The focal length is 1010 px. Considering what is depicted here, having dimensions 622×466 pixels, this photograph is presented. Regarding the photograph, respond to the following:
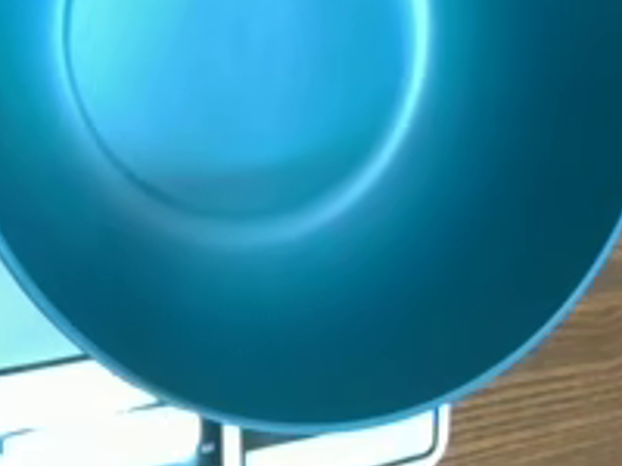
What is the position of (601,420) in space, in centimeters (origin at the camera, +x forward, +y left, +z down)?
(38.3, -10.7, 6.9)

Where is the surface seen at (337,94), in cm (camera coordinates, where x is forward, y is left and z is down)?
(27.5, -0.7, -3.8)

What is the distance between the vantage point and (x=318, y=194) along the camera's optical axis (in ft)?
0.905

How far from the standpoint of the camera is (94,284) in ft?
0.724

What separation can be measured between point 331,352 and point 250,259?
3.9 cm

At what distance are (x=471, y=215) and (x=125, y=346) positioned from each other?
0.344ft

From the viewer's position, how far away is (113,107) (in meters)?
0.248

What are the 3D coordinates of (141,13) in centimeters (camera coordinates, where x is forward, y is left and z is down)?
(24.8, 4.2, -5.5)

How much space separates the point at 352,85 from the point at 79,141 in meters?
0.078

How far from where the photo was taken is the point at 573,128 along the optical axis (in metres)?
0.255

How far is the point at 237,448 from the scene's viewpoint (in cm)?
29.8

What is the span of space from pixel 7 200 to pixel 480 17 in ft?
0.463

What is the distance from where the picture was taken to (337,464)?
12.43 inches

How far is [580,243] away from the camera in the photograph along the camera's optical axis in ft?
0.792

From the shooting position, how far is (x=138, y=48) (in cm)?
24.9

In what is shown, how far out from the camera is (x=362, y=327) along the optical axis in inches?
9.84
